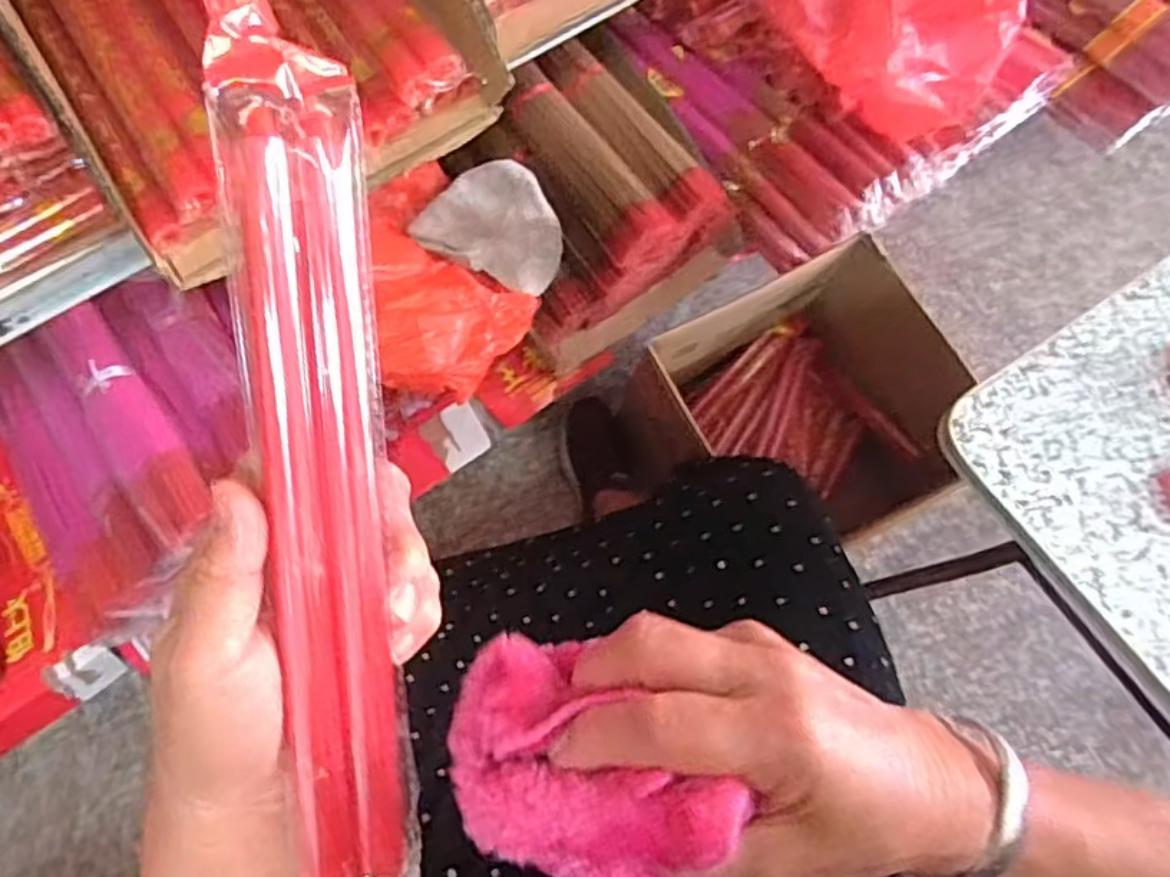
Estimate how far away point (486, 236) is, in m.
0.914
